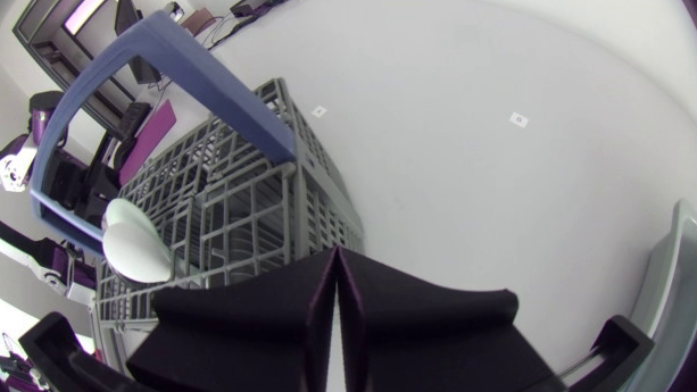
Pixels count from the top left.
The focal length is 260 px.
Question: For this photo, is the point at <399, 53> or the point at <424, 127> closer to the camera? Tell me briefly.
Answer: I'd say the point at <424, 127>.

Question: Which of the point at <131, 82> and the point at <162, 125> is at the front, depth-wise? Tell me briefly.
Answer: It's the point at <162, 125>.

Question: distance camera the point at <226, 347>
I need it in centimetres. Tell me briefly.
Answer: That's 4.0 cm.

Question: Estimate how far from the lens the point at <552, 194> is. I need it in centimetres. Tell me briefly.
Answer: I'd estimate 16.8 cm.

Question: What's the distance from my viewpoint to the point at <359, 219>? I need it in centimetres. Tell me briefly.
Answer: It's 21.5 cm away.

